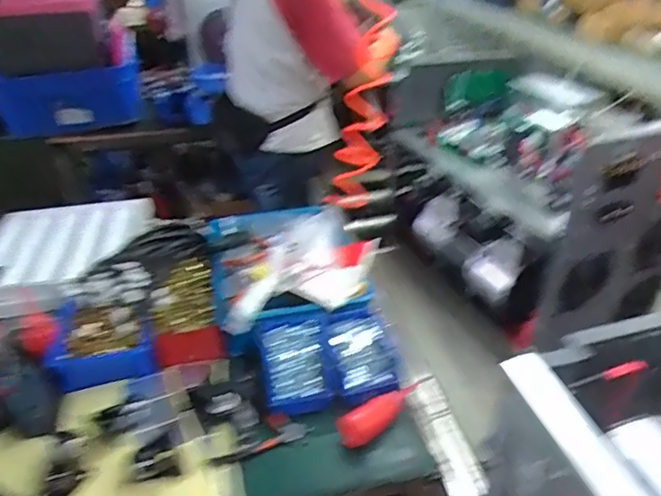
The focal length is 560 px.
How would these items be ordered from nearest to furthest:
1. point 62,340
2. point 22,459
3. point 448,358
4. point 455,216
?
point 22,459 → point 62,340 → point 455,216 → point 448,358

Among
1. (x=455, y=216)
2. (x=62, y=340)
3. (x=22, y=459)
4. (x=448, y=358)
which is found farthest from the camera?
(x=448, y=358)

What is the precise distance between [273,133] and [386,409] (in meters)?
1.00

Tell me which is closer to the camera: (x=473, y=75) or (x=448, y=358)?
(x=473, y=75)

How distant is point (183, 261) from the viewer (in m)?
1.16

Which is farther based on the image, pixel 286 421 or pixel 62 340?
pixel 62 340

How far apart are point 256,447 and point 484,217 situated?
1.819 feet

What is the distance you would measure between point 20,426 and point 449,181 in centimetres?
86.9

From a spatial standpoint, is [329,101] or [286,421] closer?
[286,421]

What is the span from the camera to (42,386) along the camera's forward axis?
90.7cm

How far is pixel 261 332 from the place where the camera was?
98.5 cm

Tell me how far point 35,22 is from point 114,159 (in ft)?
2.06

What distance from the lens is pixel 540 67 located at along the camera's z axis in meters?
1.17

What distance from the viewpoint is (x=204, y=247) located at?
1209 millimetres

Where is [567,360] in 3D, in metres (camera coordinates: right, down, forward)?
(0.259, 0.124, 0.593)

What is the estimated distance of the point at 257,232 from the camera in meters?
1.25

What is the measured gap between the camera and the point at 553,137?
90.2 cm

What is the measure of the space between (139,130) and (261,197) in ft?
2.02

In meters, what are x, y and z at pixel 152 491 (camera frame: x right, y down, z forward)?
(-0.245, 0.336, 0.786)

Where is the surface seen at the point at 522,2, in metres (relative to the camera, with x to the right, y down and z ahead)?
(0.700, -0.897, 1.986)

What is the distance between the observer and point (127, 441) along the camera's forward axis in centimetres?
87.0

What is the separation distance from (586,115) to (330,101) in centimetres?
82.2

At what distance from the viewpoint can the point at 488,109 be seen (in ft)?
3.99
